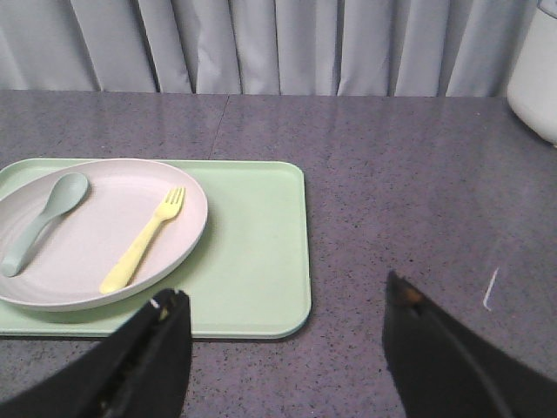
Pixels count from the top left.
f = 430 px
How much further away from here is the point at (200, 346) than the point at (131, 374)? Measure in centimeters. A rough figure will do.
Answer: Around 27 centimeters.
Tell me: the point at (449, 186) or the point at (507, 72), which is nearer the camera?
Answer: The point at (449, 186).
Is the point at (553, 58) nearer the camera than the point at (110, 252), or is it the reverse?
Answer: The point at (110, 252).
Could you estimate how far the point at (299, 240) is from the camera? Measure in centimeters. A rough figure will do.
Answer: Around 45 centimeters.
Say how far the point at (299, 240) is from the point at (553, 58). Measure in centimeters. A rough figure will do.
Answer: Around 41 centimeters.
